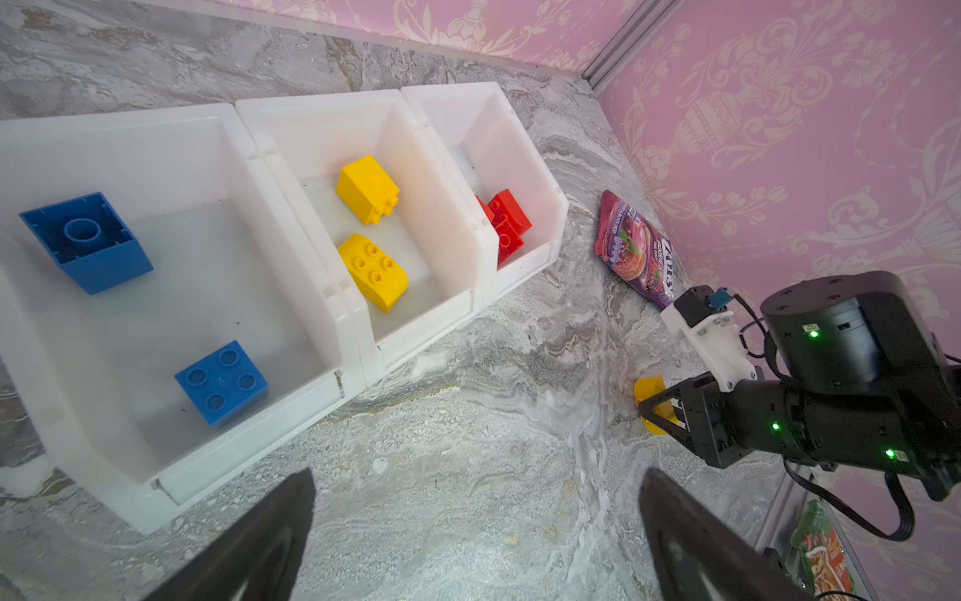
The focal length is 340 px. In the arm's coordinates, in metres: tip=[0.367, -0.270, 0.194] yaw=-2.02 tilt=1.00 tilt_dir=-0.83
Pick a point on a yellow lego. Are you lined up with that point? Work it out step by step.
Yellow lego: pixel (378, 274)
Where the gripper would land if lowered vertically: (344, 473)
Offset right in the picture ~ 0.002 m
Offset up in the picture ~ 0.135 m
Picture right, in the arm's axes = (cos(yaw), sin(yaw)) = (cos(-2.02), sin(-2.02)) = (-0.434, -0.901)
Picture up, in the arm's axes = (-sin(yaw), cos(yaw)) = (0.901, -0.434)
Move = offset right * picture right + offset up * picture up = 0.002 * (-0.434, -0.901) + 0.135 * (0.901, -0.434) = (0.121, -0.060) m
New position = tip + move = (0.367, -0.270) + (0.121, -0.060) = (0.488, -0.330) m
Length of the move = sqrt(0.121**2 + (-0.060)**2) = 0.135 m
Lined up (within 0.02 m)? 0.135 >= 0.02, so no
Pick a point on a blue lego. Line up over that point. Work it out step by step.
Blue lego: pixel (221, 382)
Where the gripper would land if lowered vertically: (344, 473)
Offset right in the picture ~ -0.079 m
Offset up in the picture ~ 0.045 m
Picture right, in the arm's axes = (cos(yaw), sin(yaw)) = (cos(-2.02), sin(-2.02)) = (-0.434, -0.901)
Picture up, in the arm's axes = (-sin(yaw), cos(yaw)) = (0.901, -0.434)
Move = offset right * picture right + offset up * picture up = -0.079 * (-0.434, -0.901) + 0.045 * (0.901, -0.434) = (0.075, 0.052) m
New position = tip + move = (0.367, -0.270) + (0.075, 0.052) = (0.442, -0.218) m
Length of the move = sqrt(0.075**2 + 0.052**2) = 0.091 m
Lined up already (within 0.02 m)? 0.091 >= 0.02, so no
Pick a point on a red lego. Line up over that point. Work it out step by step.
Red lego: pixel (505, 207)
Where the gripper would land if lowered vertically: (344, 473)
Offset right in the picture ~ 0.122 m
Offset up in the picture ~ 0.235 m
Picture right, in the arm's axes = (cos(yaw), sin(yaw)) = (cos(-2.02), sin(-2.02)) = (-0.434, -0.901)
Picture up, in the arm's axes = (-sin(yaw), cos(yaw)) = (0.901, -0.434)
Move = offset right * picture right + offset up * picture up = 0.122 * (-0.434, -0.901) + 0.235 * (0.901, -0.434) = (0.159, -0.212) m
New position = tip + move = (0.367, -0.270) + (0.159, -0.212) = (0.526, -0.482) m
Length of the move = sqrt(0.159**2 + (-0.212)**2) = 0.265 m
Lined up already (within 0.02 m)? 0.265 >= 0.02, so no
